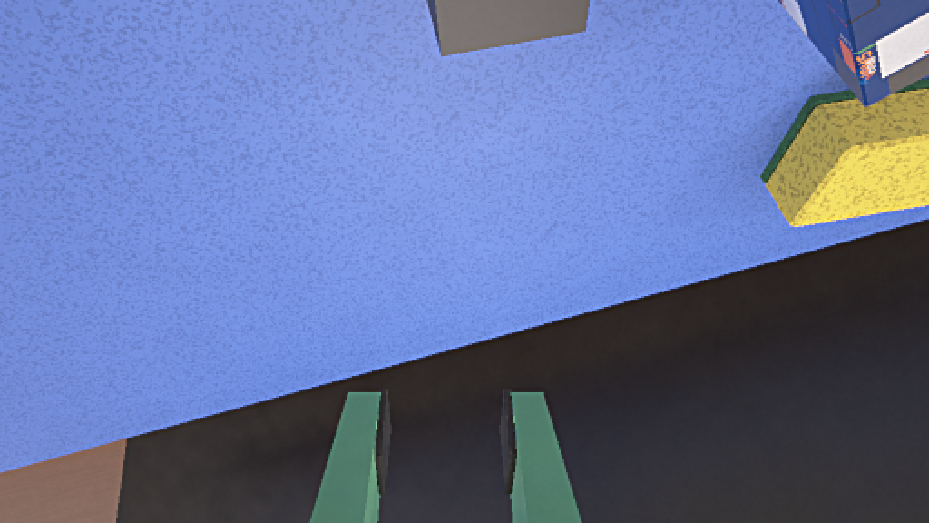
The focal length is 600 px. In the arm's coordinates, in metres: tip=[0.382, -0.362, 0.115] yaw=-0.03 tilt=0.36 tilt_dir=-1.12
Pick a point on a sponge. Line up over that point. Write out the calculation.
Sponge: pixel (891, 148)
Where the gripper would land: (374, 1)
Gap right in the image ≈ 0.240 m
Gap up in the image ≈ -0.076 m
Image right, in the arm's axes = (cos(yaw), sin(yaw)) = (cos(-0.03), sin(-0.03)) = (1.000, -0.030)
Image up, in the arm's axes = (-sin(yaw), cos(yaw)) = (0.030, 1.000)
Move = gap right × image right + gap up × image up = 0.240 × (1.000, -0.030) + (-0.076) × (0.030, 1.000) = (0.238, -0.083) m
Goal = tip + move = (0.382, -0.362) + (0.238, -0.083) = (0.620, -0.445) m
Length of the move = √(0.238² + (-0.083)²) = 0.252 m
Lined up before moving (within 0.02 m)? 0.252 ≥ 0.02, so no
